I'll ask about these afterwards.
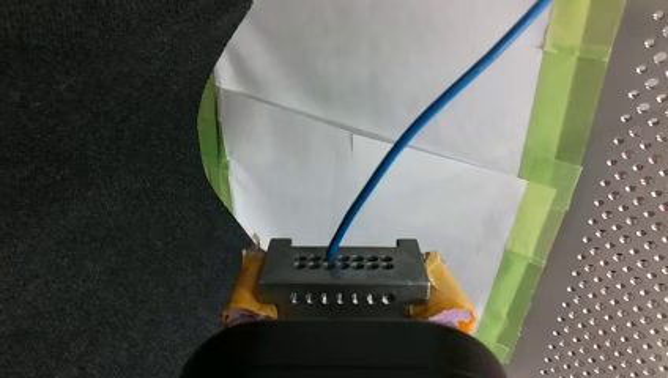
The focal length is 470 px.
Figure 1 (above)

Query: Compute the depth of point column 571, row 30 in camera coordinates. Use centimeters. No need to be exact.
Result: 39
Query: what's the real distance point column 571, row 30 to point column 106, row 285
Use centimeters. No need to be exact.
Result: 53
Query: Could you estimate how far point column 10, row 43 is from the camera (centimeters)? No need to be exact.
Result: 32
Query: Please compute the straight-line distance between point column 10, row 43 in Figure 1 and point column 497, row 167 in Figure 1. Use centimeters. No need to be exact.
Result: 41
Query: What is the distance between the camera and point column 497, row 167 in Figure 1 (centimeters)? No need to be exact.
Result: 46
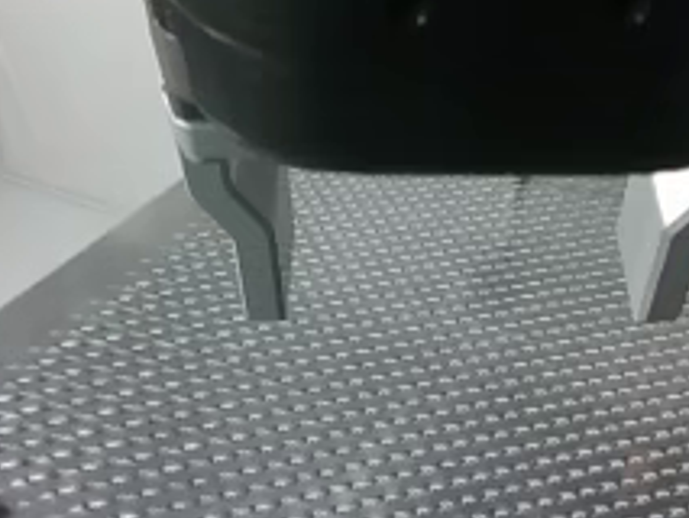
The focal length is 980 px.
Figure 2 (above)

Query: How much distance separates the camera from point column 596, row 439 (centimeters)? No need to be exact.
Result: 61
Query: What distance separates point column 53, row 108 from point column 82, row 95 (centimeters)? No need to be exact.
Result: 9
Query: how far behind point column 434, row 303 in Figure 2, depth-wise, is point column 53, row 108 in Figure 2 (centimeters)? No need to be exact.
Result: 126
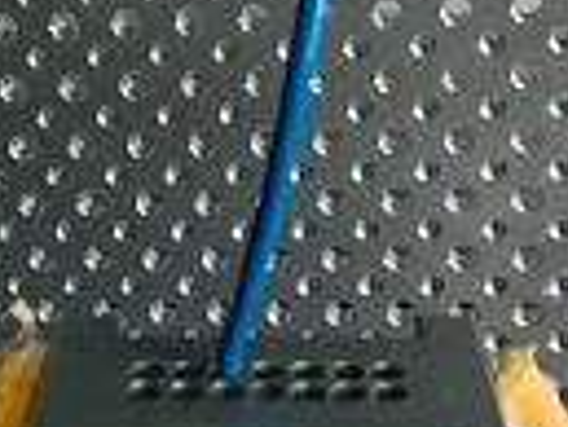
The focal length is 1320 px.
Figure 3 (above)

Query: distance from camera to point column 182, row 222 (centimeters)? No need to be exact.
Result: 43
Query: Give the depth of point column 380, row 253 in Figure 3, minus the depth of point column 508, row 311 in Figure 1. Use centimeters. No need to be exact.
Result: -10
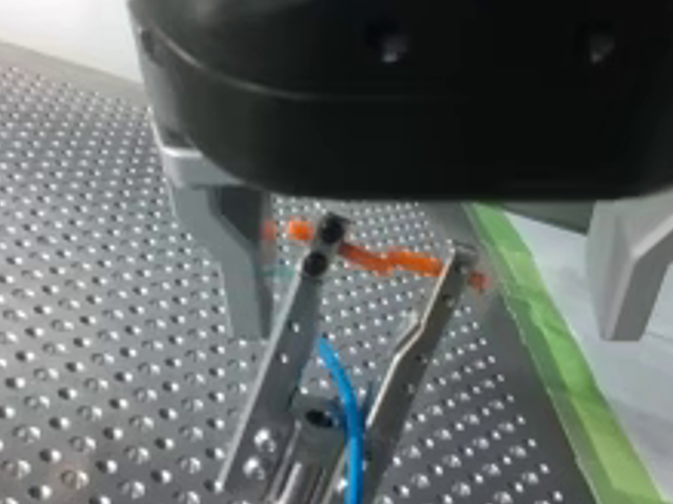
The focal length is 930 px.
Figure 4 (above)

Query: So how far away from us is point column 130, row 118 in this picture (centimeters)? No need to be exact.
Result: 70
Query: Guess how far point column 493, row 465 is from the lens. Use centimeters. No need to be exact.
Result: 43
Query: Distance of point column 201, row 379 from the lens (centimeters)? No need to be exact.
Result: 42
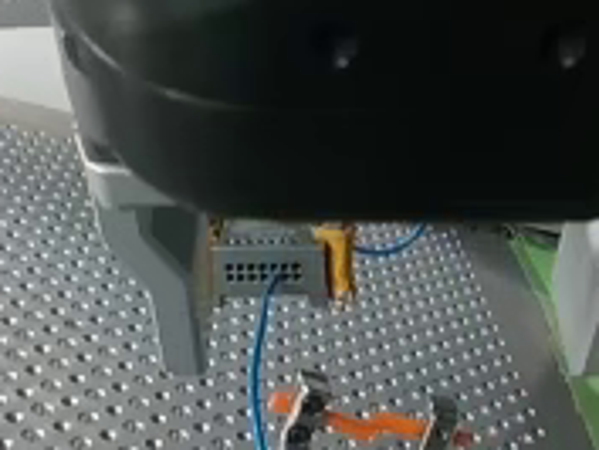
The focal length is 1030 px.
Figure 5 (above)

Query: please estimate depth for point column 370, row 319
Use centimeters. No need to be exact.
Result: 62
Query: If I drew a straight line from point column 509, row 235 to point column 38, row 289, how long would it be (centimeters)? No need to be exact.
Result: 42
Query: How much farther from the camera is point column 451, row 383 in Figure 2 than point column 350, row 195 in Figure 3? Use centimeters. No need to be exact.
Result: 23
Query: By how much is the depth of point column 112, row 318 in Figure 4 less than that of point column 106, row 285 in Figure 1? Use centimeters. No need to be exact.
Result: 9
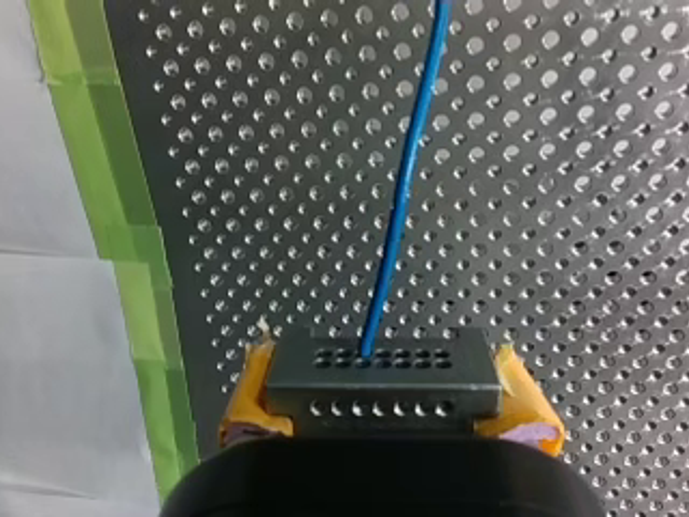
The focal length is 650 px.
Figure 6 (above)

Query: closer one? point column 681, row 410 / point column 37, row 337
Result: point column 681, row 410
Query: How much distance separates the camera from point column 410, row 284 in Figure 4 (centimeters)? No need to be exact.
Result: 59
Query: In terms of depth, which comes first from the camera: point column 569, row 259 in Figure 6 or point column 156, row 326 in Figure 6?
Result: point column 569, row 259 in Figure 6
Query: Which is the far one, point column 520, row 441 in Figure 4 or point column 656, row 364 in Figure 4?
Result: point column 656, row 364 in Figure 4
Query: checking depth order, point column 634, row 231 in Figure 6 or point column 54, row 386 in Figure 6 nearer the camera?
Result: point column 634, row 231 in Figure 6
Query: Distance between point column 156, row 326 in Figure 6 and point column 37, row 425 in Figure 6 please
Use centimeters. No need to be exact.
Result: 18
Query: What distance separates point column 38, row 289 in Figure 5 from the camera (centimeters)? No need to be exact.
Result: 54
